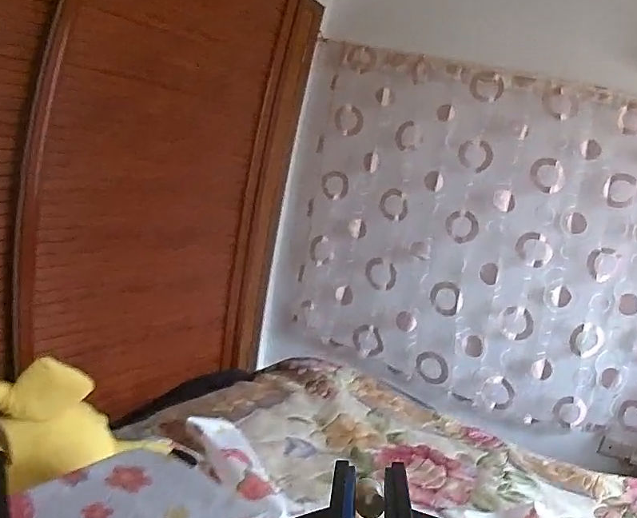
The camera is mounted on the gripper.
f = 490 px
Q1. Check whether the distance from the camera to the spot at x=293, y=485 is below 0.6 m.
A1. no

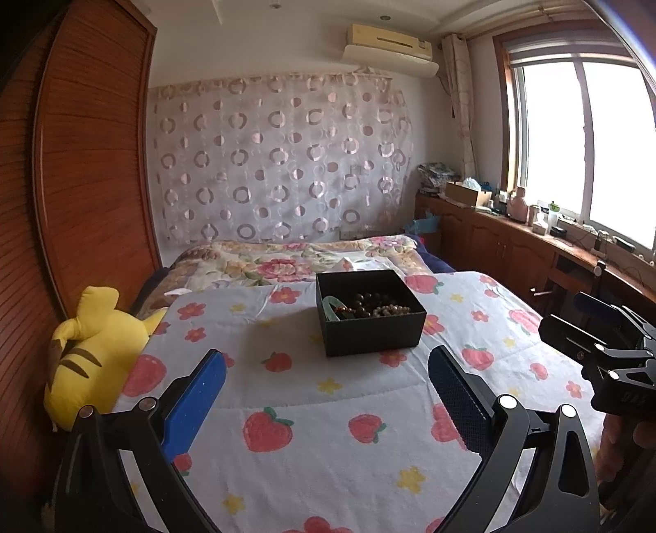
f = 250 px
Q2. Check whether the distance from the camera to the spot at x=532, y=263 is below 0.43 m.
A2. no

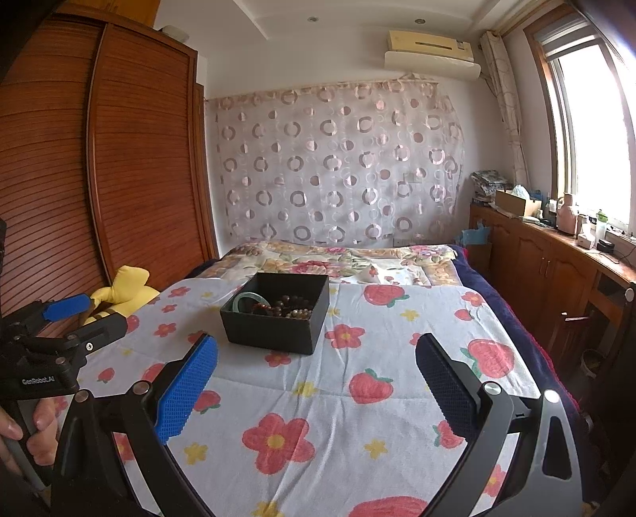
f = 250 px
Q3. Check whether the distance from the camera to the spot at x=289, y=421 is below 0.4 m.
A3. yes

